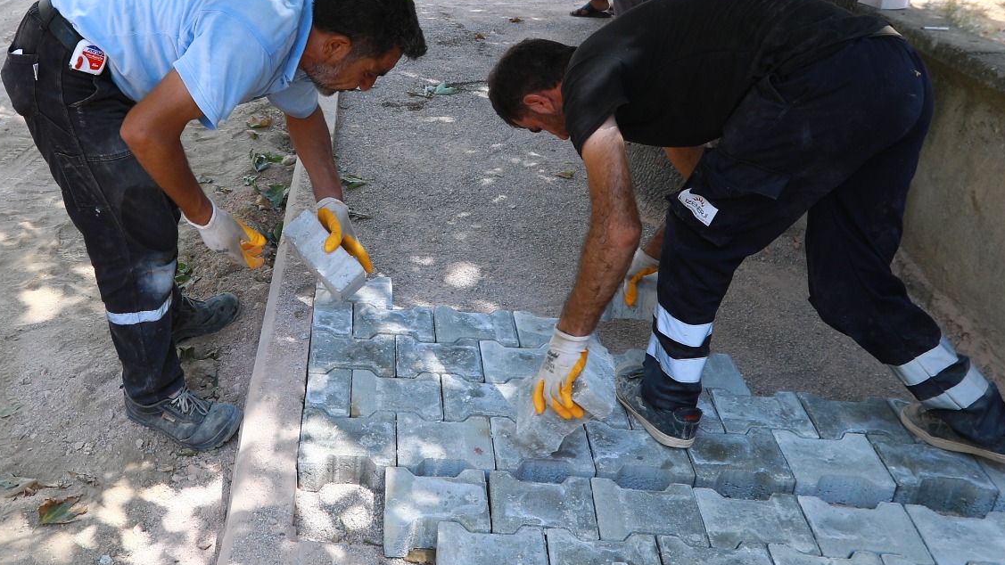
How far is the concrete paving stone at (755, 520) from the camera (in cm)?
268.8
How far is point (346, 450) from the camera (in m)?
2.869
